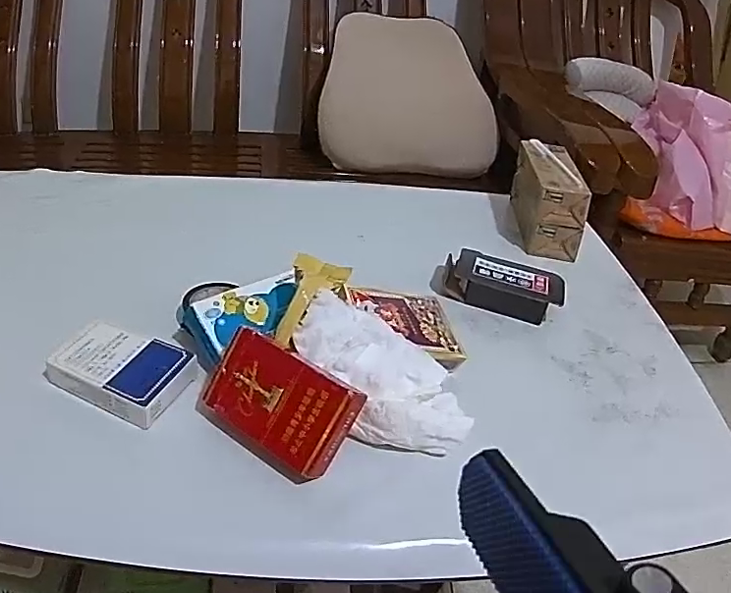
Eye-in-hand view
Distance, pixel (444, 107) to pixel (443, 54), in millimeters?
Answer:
155 mm
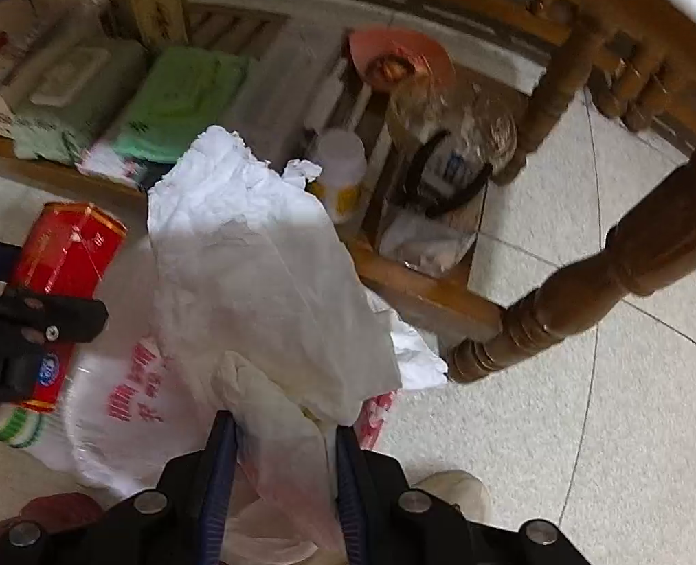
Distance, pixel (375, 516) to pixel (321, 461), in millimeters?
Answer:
32 mm
